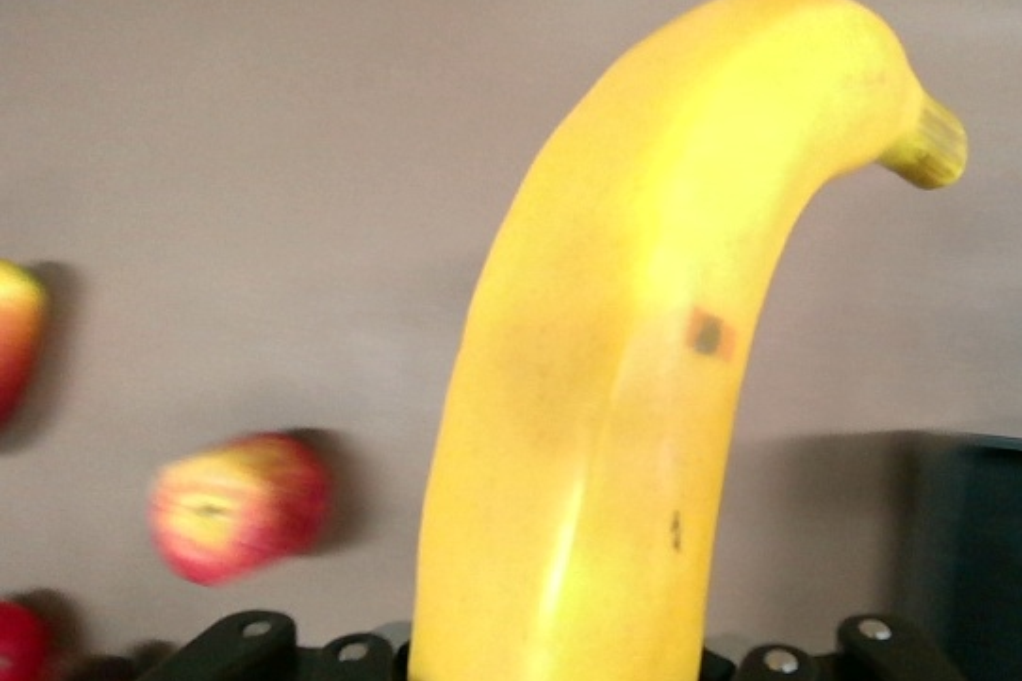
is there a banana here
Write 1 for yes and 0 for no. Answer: 1
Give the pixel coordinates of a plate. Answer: no plate in view
